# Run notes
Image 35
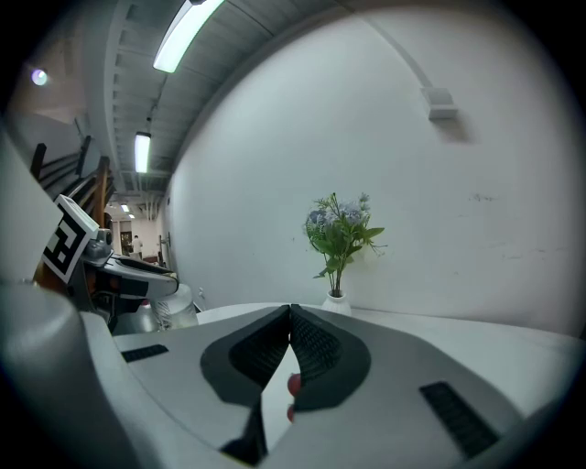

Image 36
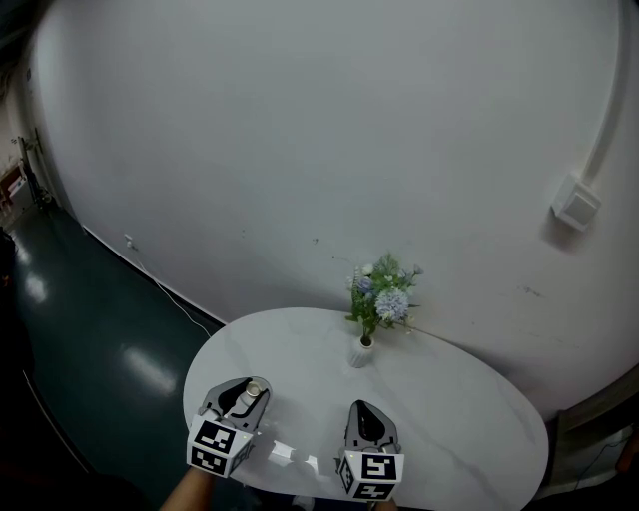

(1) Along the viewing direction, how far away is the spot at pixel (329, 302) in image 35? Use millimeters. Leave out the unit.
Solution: 246
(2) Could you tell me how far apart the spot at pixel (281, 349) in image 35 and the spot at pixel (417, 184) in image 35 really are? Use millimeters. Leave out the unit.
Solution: 412
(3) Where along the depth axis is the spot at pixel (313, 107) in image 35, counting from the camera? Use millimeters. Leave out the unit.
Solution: 397
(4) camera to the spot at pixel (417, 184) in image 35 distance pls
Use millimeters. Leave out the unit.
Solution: 260
